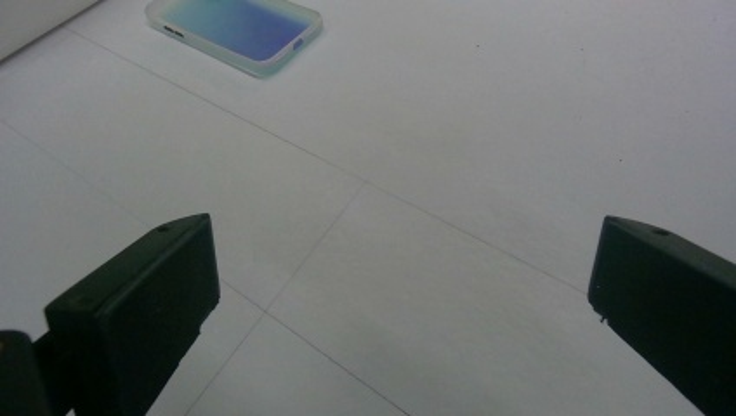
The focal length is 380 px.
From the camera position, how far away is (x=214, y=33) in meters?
0.304

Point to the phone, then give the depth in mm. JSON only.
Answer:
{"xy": [235, 26], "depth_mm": 308}

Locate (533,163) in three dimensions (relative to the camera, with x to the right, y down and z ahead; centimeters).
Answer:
(9.9, -2.6, 22.5)

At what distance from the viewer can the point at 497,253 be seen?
0.653ft

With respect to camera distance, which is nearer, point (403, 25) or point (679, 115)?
point (679, 115)

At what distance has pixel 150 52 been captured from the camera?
0.998ft

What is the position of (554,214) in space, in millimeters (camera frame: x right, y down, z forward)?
(103, 4, 207)

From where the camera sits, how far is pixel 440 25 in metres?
0.294

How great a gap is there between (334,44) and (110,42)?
192mm

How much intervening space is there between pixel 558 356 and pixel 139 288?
0.577 feet

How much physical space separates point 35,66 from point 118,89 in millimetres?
86

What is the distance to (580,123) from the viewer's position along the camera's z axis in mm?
236

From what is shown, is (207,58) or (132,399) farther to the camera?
(207,58)

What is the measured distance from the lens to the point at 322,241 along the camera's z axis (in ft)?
0.691

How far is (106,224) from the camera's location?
0.226 m

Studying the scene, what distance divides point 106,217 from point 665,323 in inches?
10.54

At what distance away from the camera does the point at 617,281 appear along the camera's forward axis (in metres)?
0.084

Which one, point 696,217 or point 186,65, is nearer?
point 696,217
